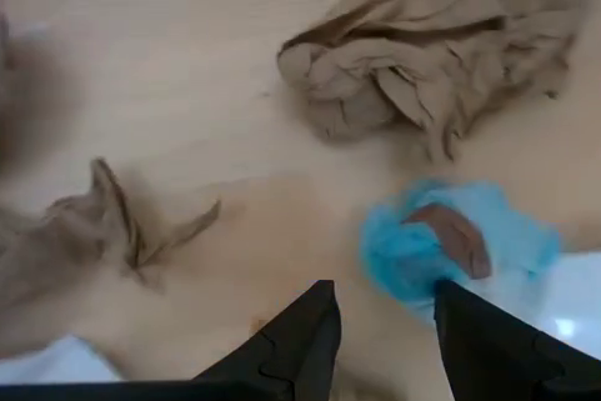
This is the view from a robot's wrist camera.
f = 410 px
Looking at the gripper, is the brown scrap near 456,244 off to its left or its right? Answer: right
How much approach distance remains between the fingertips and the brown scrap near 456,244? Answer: approx. 1.0 cm
